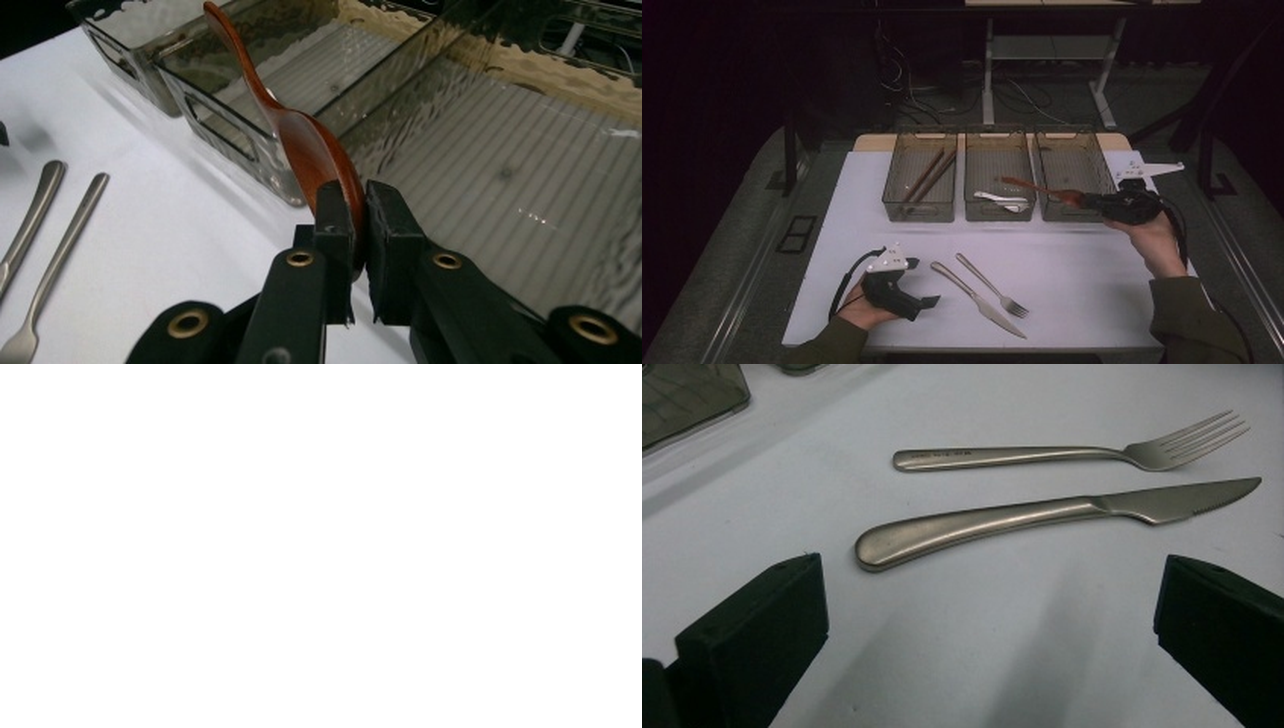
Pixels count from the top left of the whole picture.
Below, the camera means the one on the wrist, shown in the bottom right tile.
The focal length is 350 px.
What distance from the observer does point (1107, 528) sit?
16.5cm

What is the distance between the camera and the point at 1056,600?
0.454 ft

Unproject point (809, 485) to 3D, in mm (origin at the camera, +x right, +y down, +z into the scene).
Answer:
(-68, -27, 152)

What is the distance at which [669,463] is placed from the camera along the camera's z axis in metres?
0.15

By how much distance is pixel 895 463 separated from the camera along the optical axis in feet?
0.55

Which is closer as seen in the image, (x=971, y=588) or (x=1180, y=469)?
(x=971, y=588)

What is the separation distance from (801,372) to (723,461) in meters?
0.08

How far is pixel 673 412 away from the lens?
0.15 metres

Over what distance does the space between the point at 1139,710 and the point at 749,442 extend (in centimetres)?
19.8

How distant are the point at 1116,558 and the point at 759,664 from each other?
14.2cm

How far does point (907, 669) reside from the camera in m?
0.11

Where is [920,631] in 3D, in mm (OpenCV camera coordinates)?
(-15, 30, 122)

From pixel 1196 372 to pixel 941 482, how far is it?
0.26 m

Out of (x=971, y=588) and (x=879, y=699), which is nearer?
(x=879, y=699)

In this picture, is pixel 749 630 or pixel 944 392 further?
pixel 944 392

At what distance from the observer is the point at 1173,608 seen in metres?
0.08

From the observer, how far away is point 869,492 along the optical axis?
15.5cm

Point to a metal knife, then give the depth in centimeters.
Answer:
(1052, 517), 15.9 centimeters
